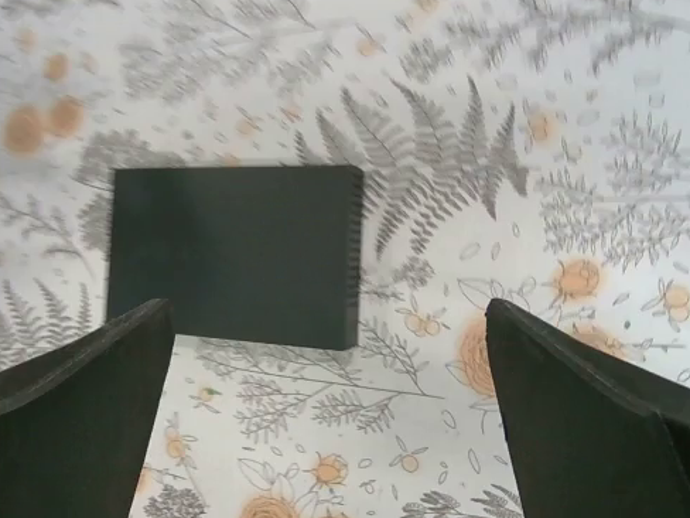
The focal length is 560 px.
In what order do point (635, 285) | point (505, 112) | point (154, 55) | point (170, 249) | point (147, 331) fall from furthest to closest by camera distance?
point (154, 55) > point (170, 249) > point (505, 112) > point (635, 285) > point (147, 331)

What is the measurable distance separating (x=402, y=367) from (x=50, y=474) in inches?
9.39

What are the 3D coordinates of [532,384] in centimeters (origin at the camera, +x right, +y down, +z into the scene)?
(3.9, 2.6, 11.6)

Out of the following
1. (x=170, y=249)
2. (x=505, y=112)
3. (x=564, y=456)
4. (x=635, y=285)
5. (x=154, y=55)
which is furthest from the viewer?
(x=154, y=55)

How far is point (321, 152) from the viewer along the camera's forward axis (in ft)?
1.070

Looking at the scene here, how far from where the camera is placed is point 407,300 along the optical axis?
1.016 feet

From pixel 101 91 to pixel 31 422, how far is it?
0.351 metres

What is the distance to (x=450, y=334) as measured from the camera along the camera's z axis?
0.992 feet

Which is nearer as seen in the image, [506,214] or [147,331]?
[147,331]

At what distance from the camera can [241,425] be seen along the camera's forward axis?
340mm

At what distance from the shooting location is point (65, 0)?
389 mm

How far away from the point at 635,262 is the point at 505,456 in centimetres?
11.8

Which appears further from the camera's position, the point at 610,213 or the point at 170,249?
the point at 170,249

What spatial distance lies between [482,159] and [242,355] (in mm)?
182

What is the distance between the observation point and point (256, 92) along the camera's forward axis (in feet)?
1.116

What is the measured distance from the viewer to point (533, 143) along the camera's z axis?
0.290m

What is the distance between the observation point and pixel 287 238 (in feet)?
0.998

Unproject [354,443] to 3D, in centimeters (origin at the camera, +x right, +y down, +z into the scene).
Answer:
(0.5, 10.4, 31.8)

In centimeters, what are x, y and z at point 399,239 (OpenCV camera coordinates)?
(3.0, -1.1, 31.1)

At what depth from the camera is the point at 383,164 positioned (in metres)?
0.315

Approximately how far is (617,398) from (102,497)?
0.093m

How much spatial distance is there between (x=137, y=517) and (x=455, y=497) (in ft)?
0.683

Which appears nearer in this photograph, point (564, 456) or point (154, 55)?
point (564, 456)
